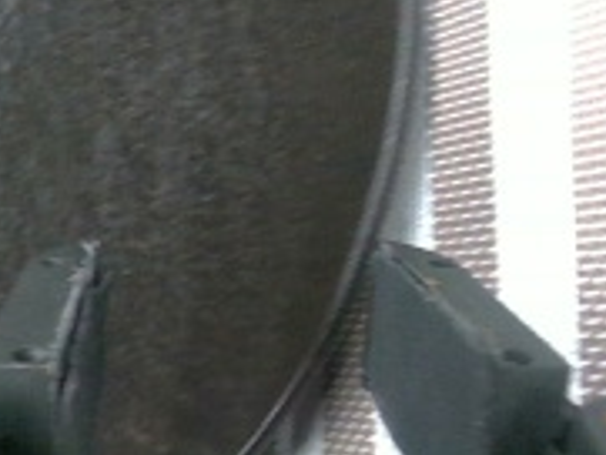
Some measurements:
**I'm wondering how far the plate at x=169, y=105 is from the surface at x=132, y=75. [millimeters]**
20 mm

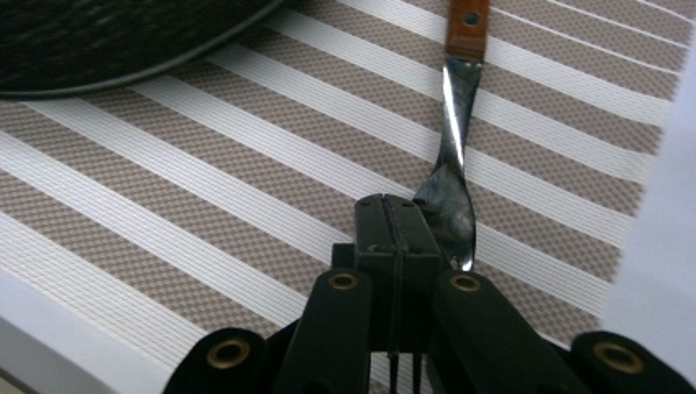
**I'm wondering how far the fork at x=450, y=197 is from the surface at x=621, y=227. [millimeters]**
61 mm

